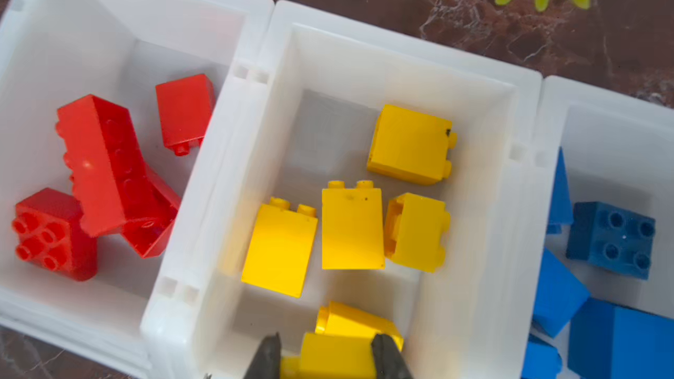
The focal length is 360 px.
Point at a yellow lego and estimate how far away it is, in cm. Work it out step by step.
Pixel: (413, 137)
Edges: (374, 137), (446, 155)
Size in the image = √((446 - 374)² + (155 - 137)²) = 74 px
Real size ≈ 4.0 cm
Depth = focal length · real size / size in the image = 360 · 4.0 / 74 = 19.5 cm
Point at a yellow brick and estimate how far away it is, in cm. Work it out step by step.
Pixel: (350, 207)
Edges: (322, 225), (382, 224)
Size in the image = √((382 - 322)² + (225 - 224)²) = 60 px
Real size ≈ 3.1 cm
Depth = focal length · real size / size in the image = 360 · 3.1 / 60 = 18.6 cm
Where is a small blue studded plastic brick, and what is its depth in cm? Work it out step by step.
Pixel: (613, 234)
Edges: (604, 268), (619, 208)
Size in the image = √((619 - 604)² + (268 - 208)²) = 62 px
Real size ≈ 3.2 cm
Depth = focal length · real size / size in the image = 360 · 3.2 / 62 = 18.6 cm
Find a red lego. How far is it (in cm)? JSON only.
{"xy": [55, 245], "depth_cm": 19.1}
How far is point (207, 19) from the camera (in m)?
0.18
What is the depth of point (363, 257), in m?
0.18
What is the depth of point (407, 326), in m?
0.21
